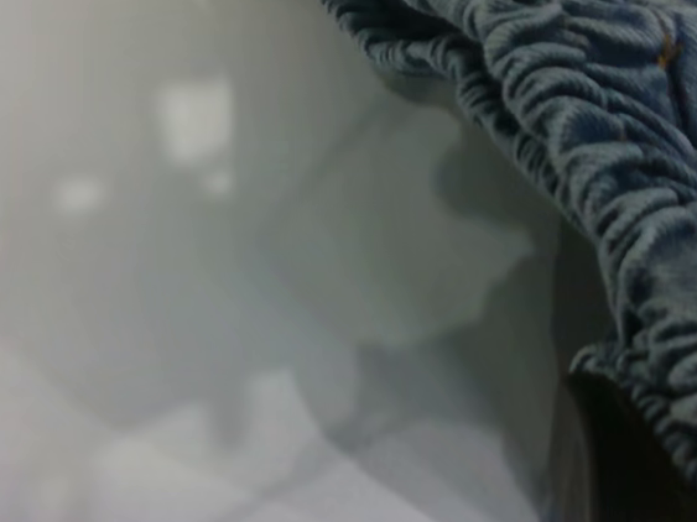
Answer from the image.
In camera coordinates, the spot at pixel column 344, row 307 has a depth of 25.2 cm.
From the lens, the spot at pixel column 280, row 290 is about 24.3 cm away.
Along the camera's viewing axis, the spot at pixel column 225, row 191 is 23.1 cm out.
